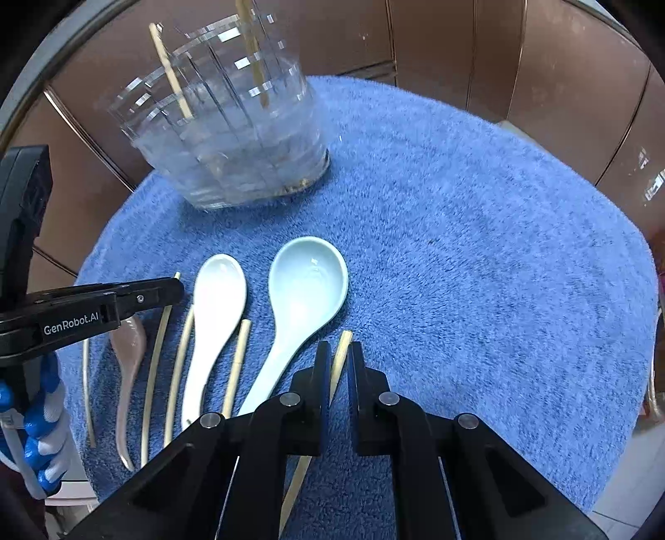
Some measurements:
Ranking the point at [393, 230] and the point at [273, 354] by distance from the camera, which comes out farther?
The point at [393, 230]

What's the camera's distance to the point at [297, 94]?
Roughly 115 mm

Please report the distance between the lens and the point at [121, 341].
Roughly 141 mm

Report the depth value at the point at [370, 162].
Roughly 188 mm

The point at [434, 91] to the point at [297, 94], how far?
Roughly 588 mm

If I'm looking through this camera, how far away is the point at [434, 91]?
Roughly 479 mm

